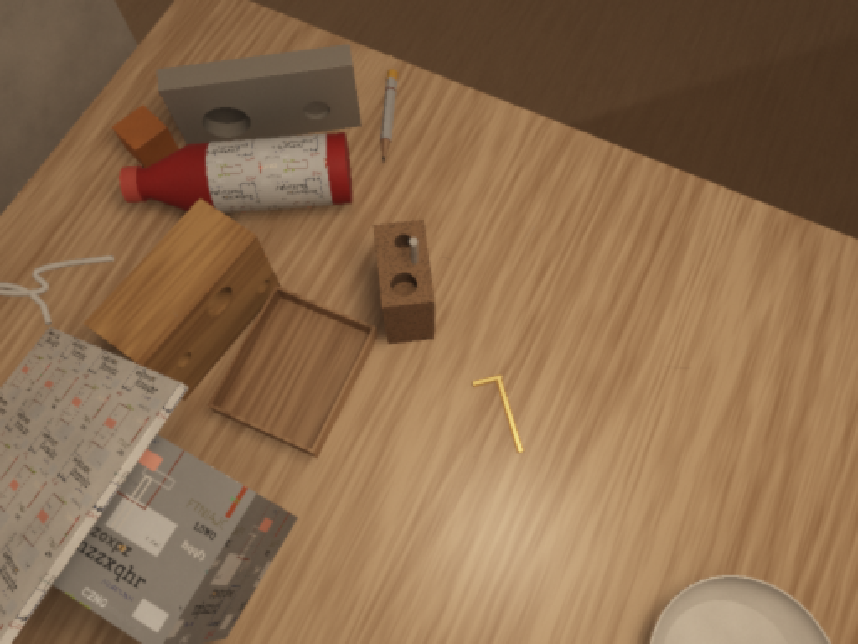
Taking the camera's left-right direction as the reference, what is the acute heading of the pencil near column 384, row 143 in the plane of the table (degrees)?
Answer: 86 degrees.
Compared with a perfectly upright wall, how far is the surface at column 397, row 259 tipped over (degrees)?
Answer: 90 degrees.
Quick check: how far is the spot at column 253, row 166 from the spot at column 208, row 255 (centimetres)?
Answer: 10 centimetres.
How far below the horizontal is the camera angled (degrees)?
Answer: 69 degrees.
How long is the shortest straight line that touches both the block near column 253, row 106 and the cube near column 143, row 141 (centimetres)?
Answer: 1 centimetre.
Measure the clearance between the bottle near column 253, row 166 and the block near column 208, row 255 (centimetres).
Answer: 3 centimetres.
